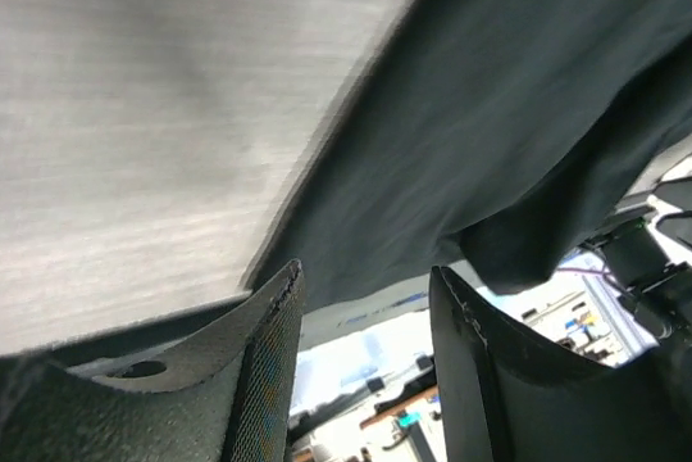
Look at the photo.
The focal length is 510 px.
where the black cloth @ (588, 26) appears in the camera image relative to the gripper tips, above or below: above
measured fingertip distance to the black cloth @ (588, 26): 95 millimetres
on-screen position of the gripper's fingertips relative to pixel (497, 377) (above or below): above
